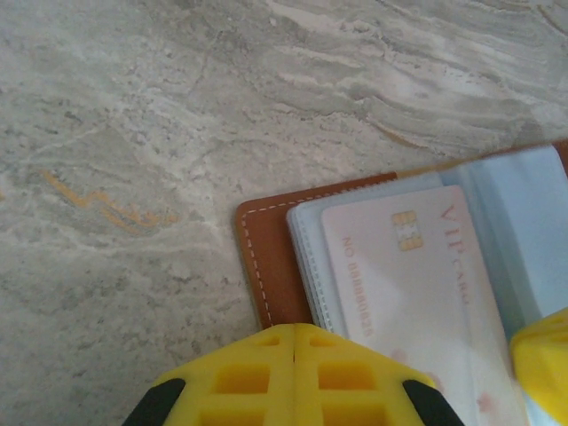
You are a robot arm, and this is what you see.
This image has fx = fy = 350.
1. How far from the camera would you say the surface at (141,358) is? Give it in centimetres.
8.4 centimetres
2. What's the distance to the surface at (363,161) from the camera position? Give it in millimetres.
119 millimetres
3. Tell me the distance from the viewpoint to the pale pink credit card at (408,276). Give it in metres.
0.101 metres
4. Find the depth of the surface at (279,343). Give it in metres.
0.078 metres
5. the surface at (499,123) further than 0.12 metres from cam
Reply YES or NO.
YES
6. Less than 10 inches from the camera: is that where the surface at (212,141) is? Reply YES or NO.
YES
